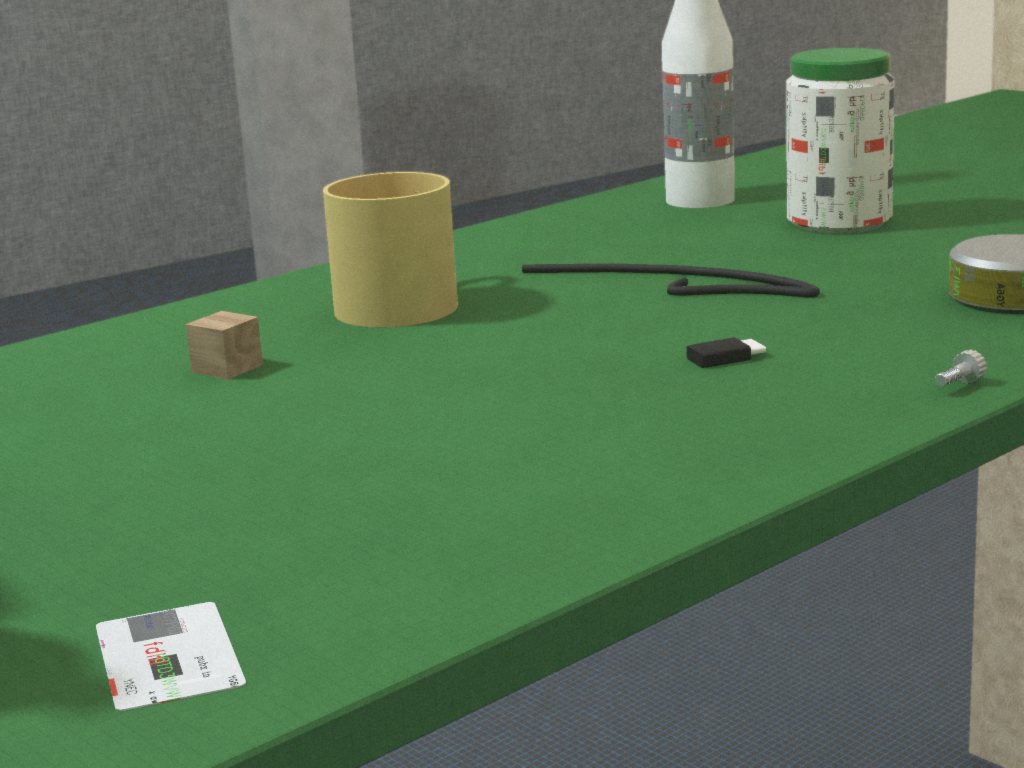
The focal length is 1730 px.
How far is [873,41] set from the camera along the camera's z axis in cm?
629.0

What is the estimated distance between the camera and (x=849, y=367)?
106.7 cm

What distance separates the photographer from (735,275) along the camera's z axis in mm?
1267

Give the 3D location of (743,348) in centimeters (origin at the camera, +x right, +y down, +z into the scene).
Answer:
(14.5, -2.2, 108.6)

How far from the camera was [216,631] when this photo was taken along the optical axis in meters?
0.770

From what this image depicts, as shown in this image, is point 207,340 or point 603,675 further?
point 603,675

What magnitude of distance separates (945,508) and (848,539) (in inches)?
8.51

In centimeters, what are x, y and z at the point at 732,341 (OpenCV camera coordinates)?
(14.0, -2.7, 109.8)

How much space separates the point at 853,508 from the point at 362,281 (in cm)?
42.8

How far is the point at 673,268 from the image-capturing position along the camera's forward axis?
1290 millimetres

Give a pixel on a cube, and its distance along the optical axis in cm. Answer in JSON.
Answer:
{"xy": [224, 344], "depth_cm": 110.6}

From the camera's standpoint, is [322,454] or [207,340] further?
[207,340]

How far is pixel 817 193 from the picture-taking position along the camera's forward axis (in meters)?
1.370

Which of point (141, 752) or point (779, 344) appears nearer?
point (141, 752)

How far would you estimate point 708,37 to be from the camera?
1.447 metres

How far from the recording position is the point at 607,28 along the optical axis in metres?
5.601

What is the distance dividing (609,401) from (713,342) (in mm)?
103

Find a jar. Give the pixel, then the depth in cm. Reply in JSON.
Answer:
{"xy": [840, 140], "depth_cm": 135.0}

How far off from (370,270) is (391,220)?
0.127 feet
